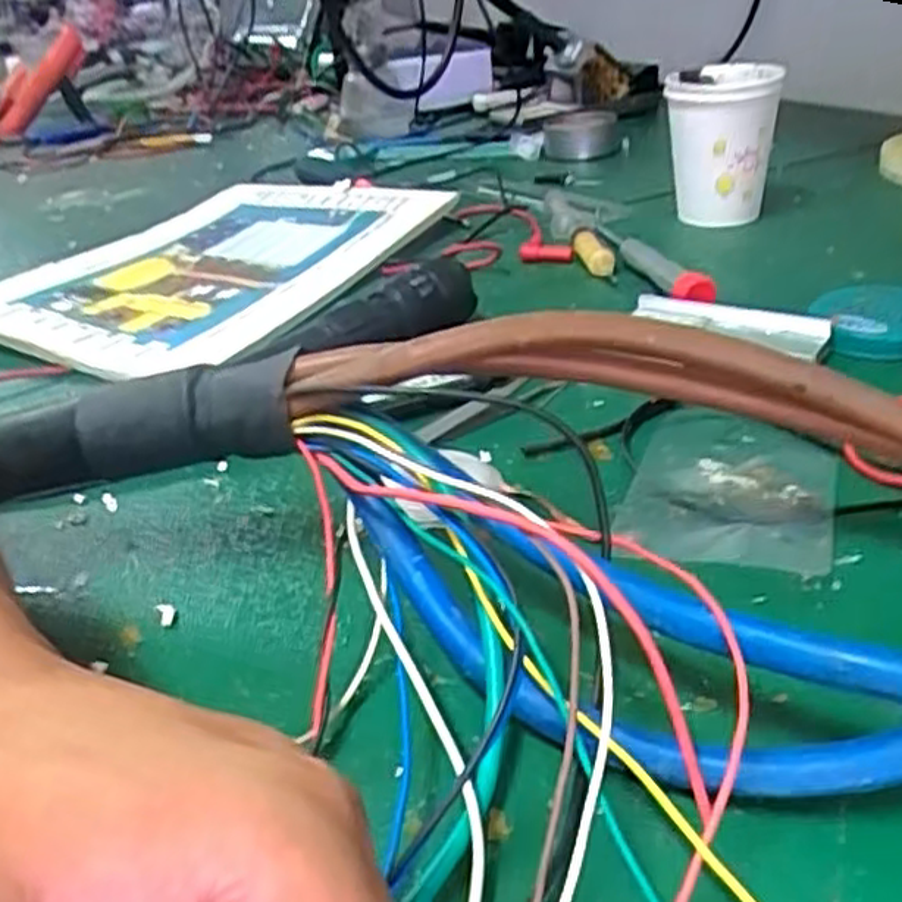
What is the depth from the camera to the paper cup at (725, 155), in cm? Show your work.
Edge pixels: (723, 63), (723, 228)
Actual size across the view ≈ 10.6 cm
Size in pixels = 228 − 63 = 165 px
Focal length ≈ 940 px
Depth = focal length × actual size ÷ size in pixels = 940 × 10.6 ÷ 165 = 60.4 cm
